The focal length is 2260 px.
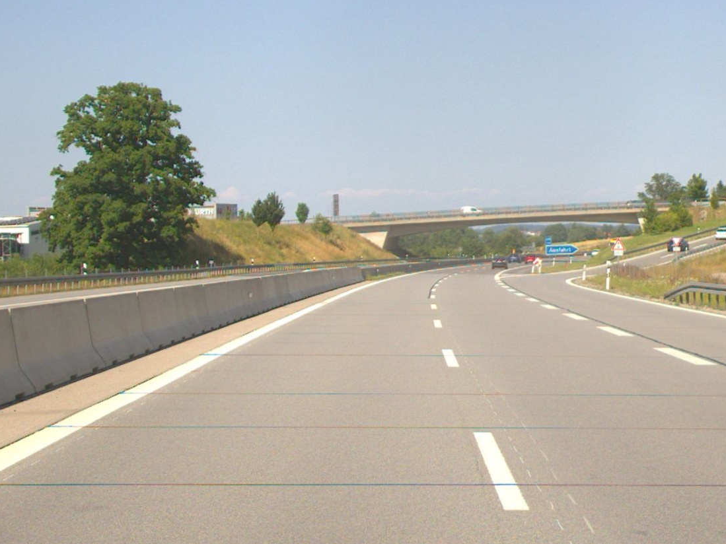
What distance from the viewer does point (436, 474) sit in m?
15.7

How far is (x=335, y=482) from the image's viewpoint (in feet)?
49.8

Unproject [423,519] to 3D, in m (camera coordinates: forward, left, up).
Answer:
(13.12, -0.35, -1.43)

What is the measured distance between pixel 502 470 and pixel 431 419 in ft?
15.6

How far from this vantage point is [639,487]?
14857 mm

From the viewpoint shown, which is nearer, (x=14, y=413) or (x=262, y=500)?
(x=262, y=500)

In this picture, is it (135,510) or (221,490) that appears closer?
(135,510)

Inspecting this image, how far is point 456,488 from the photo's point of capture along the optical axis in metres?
14.8

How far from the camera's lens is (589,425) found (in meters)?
20.0

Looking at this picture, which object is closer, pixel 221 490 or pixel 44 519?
pixel 44 519

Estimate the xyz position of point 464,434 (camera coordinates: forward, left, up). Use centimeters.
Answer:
(1898, -85, -136)

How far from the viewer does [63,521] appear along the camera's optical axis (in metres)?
13.0

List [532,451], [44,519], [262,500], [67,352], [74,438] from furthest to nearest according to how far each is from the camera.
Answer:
1. [67,352]
2. [74,438]
3. [532,451]
4. [262,500]
5. [44,519]

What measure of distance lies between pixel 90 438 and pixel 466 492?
4967 millimetres

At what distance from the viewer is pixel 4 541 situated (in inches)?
473

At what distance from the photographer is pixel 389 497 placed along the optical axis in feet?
46.7

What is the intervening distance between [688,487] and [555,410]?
7.11 m

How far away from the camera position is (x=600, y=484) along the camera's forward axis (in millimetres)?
15015

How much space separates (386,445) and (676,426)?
3356 mm

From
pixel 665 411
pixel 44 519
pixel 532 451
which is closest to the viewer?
pixel 44 519

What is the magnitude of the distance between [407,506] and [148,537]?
2.12m

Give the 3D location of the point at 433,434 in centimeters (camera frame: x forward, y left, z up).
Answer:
(1894, -58, -136)

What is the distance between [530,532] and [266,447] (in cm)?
560
